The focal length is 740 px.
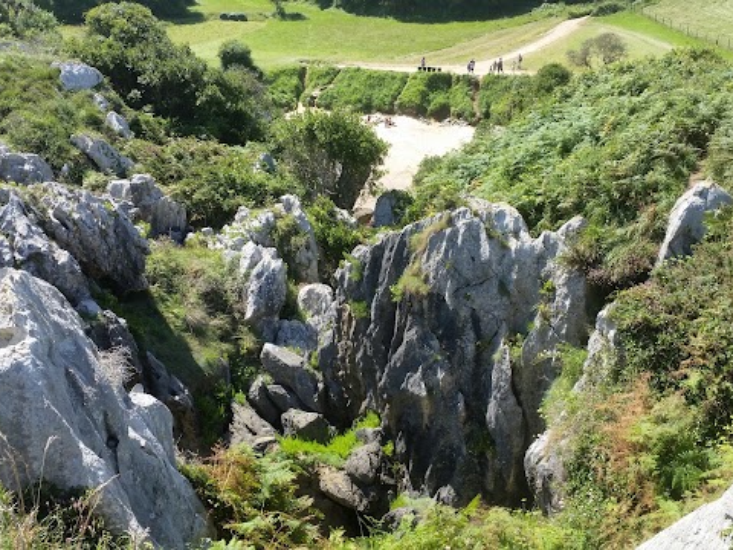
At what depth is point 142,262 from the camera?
91.9 ft

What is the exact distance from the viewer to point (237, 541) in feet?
39.6

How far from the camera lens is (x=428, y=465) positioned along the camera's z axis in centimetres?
1942

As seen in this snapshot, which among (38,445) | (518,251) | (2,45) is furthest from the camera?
(2,45)

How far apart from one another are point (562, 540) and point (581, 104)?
78.6ft

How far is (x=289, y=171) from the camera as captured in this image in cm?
4494

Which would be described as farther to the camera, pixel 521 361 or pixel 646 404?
pixel 521 361

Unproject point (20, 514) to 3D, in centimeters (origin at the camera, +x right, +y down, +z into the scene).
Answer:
(-430, 298, 949)

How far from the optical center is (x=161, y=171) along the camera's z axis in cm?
4048

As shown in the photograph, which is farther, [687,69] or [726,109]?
[687,69]

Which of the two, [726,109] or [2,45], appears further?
[2,45]

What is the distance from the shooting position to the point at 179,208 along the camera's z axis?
35.8 m

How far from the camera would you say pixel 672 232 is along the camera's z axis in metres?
16.8

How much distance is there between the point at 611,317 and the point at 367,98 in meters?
66.8

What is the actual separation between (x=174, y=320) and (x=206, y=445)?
248 inches

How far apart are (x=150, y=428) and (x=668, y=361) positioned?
34.1 feet

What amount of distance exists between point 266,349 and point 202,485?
11401mm

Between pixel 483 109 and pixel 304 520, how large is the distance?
61621mm

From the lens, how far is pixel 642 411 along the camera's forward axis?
14102 millimetres

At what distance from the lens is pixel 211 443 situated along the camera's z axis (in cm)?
2274

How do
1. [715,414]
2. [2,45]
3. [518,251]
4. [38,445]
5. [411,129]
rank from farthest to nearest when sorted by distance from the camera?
[411,129], [2,45], [518,251], [715,414], [38,445]

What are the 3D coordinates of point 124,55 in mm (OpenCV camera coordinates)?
(-16756, -15223, 52419)

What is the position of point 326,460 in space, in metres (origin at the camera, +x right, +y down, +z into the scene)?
(-1.11, 5.13, 20.48)
